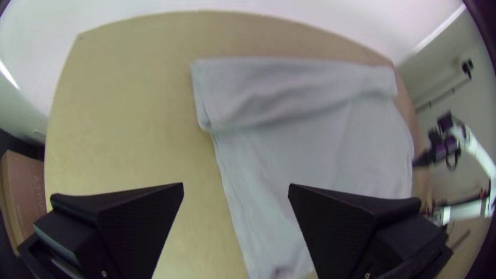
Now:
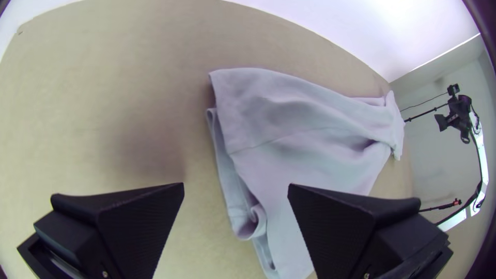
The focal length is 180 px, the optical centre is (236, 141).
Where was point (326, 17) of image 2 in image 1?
[294, 7]
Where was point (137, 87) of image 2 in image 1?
[158, 61]
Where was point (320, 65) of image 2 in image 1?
[283, 42]
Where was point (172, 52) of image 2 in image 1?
[176, 45]
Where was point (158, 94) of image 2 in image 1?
[168, 63]
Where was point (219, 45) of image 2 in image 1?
[202, 39]
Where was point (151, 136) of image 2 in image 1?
[163, 79]
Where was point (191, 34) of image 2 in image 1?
[187, 35]
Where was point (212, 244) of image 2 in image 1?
[185, 130]
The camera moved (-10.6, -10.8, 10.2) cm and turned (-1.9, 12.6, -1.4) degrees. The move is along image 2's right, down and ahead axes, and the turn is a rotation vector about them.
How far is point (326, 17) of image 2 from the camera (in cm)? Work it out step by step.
In image 1: (294, 7)
Lens distortion: too large to triangulate
Depth by eye ~ 27.2 cm
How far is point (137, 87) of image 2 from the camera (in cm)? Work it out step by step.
In image 1: (158, 61)
Lens distortion: too large to triangulate
Depth by eye ~ 12.6 cm
